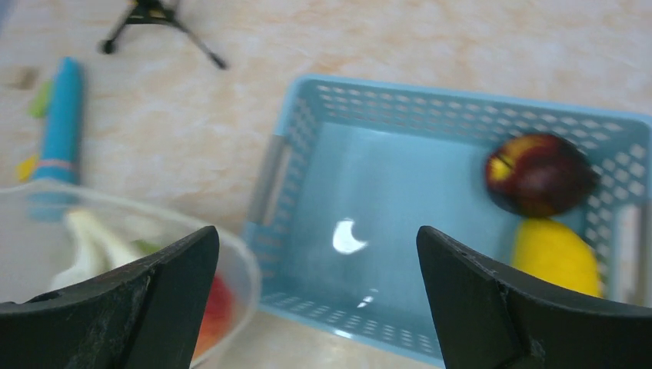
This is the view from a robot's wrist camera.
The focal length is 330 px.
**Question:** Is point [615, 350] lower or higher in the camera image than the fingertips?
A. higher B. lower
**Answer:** B. lower

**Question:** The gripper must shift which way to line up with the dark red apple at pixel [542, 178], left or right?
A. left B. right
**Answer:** B. right

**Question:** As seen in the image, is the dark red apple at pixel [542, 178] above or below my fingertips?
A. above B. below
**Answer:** A. above

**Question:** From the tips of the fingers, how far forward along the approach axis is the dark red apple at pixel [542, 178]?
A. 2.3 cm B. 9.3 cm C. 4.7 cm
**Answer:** B. 9.3 cm

